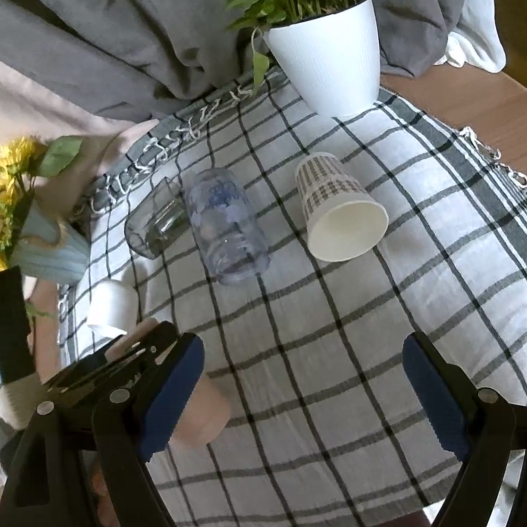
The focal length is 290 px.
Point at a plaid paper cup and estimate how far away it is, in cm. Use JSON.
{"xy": [338, 212], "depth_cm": 22.6}
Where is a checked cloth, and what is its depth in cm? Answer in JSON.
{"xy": [346, 311], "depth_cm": 25.7}
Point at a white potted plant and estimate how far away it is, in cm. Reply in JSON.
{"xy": [330, 58], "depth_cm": 26.8}
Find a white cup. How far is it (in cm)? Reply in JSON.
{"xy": [112, 305], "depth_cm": 29.5}
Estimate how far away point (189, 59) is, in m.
0.357
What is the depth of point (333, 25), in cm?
22.7
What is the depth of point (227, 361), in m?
0.274
